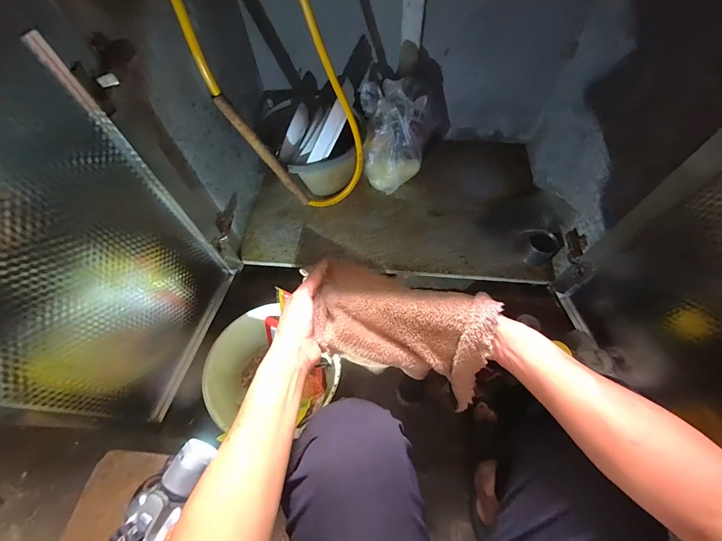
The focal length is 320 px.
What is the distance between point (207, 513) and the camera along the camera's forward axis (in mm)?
255

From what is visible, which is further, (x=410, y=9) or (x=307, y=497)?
(x=410, y=9)

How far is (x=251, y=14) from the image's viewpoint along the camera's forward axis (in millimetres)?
762

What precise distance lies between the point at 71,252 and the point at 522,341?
34.35 inches

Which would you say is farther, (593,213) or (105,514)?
(593,213)

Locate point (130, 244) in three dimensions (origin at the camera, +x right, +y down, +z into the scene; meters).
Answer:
(-0.558, -0.063, 0.772)

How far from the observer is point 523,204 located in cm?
81.6

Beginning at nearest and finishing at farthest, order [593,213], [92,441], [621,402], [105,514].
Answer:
[621,402] → [105,514] → [593,213] → [92,441]

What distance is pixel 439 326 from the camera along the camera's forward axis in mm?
384

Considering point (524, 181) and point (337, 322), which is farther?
point (524, 181)

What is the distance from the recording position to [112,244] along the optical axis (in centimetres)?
74.1

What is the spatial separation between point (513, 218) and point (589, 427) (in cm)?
58.2

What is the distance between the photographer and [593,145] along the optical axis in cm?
64.4

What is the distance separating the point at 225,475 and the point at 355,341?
0.185m

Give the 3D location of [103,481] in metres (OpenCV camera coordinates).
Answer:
(-0.377, 0.310, 0.468)

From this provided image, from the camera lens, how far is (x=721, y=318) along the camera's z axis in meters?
0.537

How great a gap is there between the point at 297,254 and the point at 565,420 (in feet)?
2.115

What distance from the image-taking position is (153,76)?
1.610ft

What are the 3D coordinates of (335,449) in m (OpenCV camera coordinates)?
(-0.025, 0.180, 0.318)

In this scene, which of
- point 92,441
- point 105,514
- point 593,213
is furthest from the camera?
point 92,441

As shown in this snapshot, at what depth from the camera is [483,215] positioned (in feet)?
2.674

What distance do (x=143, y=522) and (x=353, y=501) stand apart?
0.909 feet

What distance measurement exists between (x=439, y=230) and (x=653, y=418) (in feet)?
1.938
